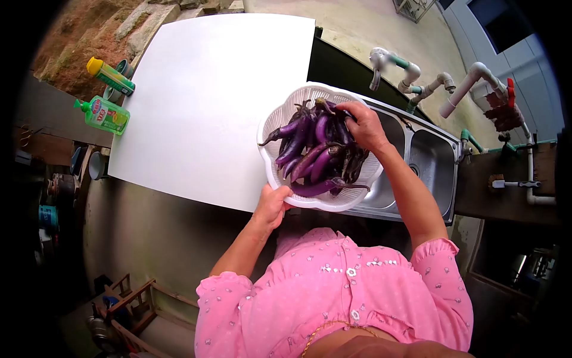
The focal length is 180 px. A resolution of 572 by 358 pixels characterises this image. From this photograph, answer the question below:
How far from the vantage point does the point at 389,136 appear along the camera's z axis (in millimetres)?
614

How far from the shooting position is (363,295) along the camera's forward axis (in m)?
0.18

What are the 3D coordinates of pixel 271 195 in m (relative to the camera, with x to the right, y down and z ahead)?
(-0.036, 0.039, 0.347)

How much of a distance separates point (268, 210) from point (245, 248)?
3.41 inches

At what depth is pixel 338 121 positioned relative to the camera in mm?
401

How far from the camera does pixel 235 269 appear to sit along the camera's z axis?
1.015 ft

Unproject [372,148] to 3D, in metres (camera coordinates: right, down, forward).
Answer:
(0.154, -0.049, 0.316)

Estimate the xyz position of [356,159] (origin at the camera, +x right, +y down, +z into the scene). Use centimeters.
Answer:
(14.1, -3.2, 37.0)

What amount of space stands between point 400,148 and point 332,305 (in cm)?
62.6

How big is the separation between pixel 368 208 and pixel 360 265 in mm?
412

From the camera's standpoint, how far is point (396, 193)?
0.31 m

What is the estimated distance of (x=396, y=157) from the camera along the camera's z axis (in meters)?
0.29

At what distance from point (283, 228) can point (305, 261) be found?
74.5cm

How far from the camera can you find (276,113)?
0.40 m

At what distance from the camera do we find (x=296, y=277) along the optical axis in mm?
220

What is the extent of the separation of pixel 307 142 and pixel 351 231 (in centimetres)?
83.8

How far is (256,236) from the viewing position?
13.04 inches
